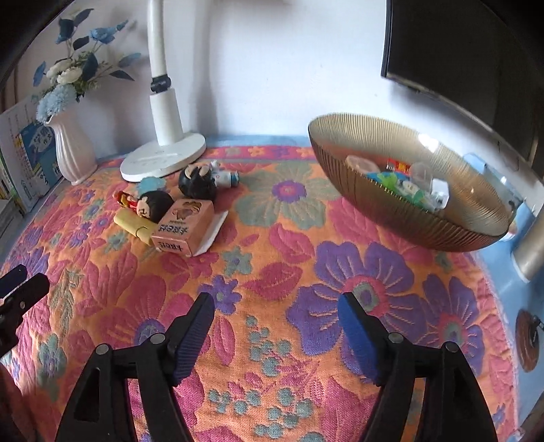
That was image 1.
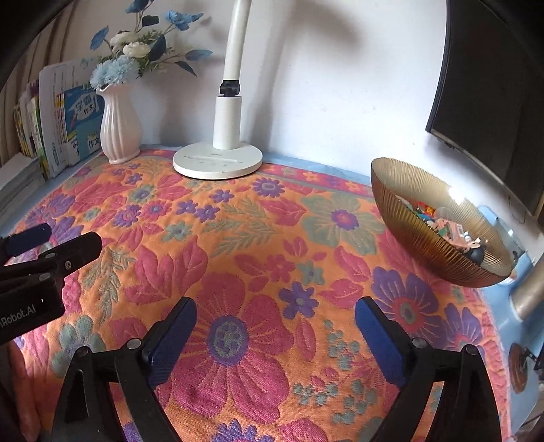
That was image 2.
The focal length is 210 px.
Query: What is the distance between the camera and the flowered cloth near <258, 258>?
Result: ~0.194m
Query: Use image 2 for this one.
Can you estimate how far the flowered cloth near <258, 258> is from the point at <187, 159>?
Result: ~0.229m
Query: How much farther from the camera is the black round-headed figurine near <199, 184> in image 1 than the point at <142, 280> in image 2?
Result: 0.043m
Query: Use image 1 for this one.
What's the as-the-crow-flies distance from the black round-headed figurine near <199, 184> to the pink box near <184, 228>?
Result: ~0.055m
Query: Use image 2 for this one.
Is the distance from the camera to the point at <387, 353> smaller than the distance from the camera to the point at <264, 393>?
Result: yes
